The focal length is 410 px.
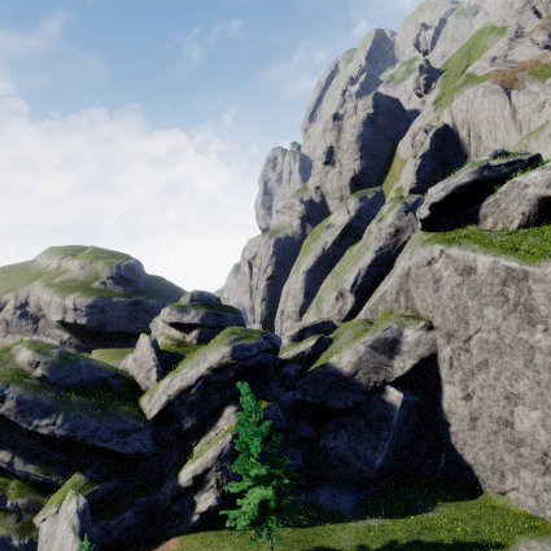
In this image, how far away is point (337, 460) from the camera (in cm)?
3649

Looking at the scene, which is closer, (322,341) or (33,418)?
(33,418)

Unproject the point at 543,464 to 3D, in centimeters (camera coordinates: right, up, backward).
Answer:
(1608, -1121, -2752)

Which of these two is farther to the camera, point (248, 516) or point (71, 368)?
point (71, 368)

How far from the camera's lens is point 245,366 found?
3194 cm

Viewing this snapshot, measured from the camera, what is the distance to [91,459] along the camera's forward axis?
1328 inches

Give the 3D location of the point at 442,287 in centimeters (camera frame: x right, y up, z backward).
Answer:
(1234, -67, -3204)

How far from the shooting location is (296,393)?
33681 millimetres

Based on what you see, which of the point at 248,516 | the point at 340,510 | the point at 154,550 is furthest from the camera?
the point at 340,510

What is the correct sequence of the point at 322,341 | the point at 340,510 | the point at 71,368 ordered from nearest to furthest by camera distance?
the point at 340,510 < the point at 71,368 < the point at 322,341

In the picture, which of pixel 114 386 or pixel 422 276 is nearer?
pixel 422 276

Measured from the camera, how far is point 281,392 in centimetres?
3311

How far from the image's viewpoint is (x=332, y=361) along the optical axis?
1436 inches

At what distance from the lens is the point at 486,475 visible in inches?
1257

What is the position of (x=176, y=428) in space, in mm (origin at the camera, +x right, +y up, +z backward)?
(-7848, -11804, -33469)

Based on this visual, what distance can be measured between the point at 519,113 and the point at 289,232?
39193mm

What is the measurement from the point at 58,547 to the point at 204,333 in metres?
20.2

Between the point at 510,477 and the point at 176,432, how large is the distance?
23.6m

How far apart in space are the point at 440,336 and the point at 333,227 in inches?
1416

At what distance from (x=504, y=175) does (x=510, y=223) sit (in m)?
4.28

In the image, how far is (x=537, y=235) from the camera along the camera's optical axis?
28750mm

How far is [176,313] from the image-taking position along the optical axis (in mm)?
42233

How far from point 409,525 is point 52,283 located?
2136 inches
